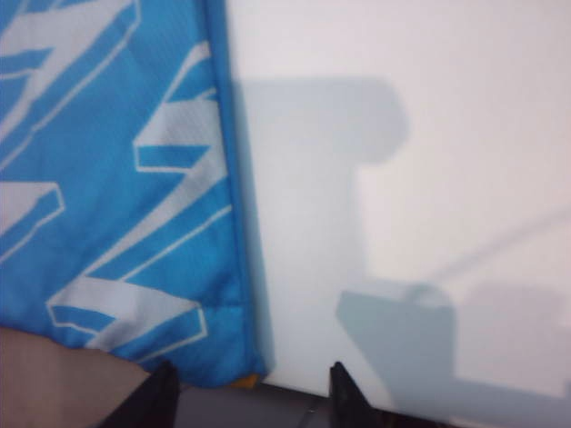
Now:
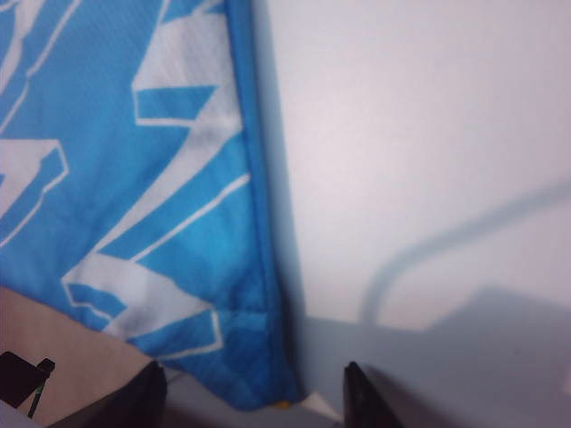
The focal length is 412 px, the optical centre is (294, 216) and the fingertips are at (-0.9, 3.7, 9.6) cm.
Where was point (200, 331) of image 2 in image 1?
[188, 325]
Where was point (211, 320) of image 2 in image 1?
[198, 316]
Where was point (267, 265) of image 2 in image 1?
[243, 270]
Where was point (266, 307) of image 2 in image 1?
[242, 301]
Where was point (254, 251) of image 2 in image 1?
[233, 260]
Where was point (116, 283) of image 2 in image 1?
[104, 301]
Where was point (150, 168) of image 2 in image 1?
[145, 204]
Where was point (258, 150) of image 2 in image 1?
[238, 190]
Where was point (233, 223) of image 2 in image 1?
[219, 240]
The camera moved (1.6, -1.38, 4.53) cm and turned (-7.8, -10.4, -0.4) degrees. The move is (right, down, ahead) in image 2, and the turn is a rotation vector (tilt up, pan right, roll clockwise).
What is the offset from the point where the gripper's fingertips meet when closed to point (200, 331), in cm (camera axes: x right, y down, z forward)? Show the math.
Match in image 1: (188, 325)
Lens distortion: small
Corrected for the turn = (188, 325) rotated by (7.8, 10.4, 0.4) degrees = (266, 264)
Shift in y = 264 - 331 = -67 px
Pixels from centre = 264 - 216 = 48 px
Depth = (focal length * move down - pixels from centre * move ahead) / shift = (412 * (-1.38) - 48 * 4.53) / (-67) = (-568.56 - 217.44) / (-67) = -786 / (-67) = 11.7 cm
Right of the camera = (x - centre x) * depth / focal length = (200 - 294) * 11.7 / 412 = -2.7 cm
Down from the camera = (y - centre y) * depth / focal length = (331 - 216) * 11.7 / 412 = 3.3 cm
Offset = (right, down, depth) - fingertips = (-2.7, 3.3, 11.7) - (-0.9, 3.7, 9.6) = (-1.8, -0.4, 2.1) cm
If I closed now, would that point be between the fingertips? no
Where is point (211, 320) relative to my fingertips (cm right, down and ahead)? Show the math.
Match in image 1: (198, 316)
Lens distortion: small
Corrected for the turn = (198, 316) rotated by (7.8, 10.4, 0.4) degrees = (275, 256)
Shift in x = 275 - 211 = 64 px
Pixels from centre = 275 - 294 = -19 px
Depth = (focal length * move right - pixels from centre * move ahead) / shift = (412 * 1.6 - (-19) * 4.53) / 64 = (659.2 - (-86.07)) / 64 = 745.27 / 64 = 11.6 cm
Right of the camera = (x - centre x) * depth / focal length = (211 - 294) * 11.6 / 412 = -2.3 cm
Down from the camera = (y - centre y) * depth / focal length = (320 - 216) * 11.6 / 412 = 2.9 cm
Offset = (right, down, depth) - fingertips = (-2.3, 2.9, 11.6) - (-0.9, 3.7, 9.6) = (-1.4, -0.8, 2.0) cm
If I closed now, would that point be between the fingertips? no
